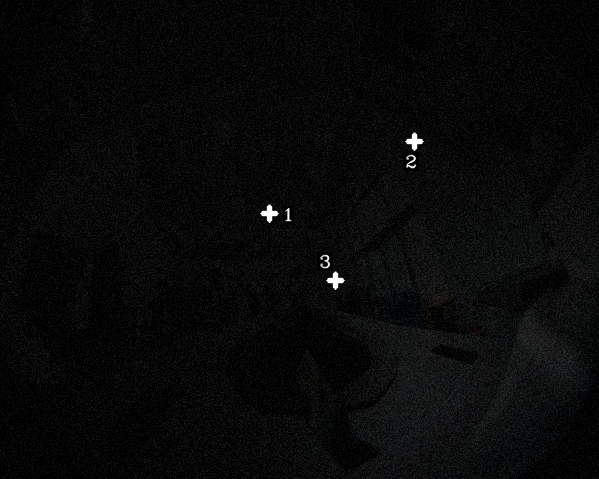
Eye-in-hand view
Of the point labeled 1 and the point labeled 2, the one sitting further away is the point labeled 1.
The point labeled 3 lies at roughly 6.4 m from the camera.
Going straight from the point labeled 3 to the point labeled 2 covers 6.1 m.
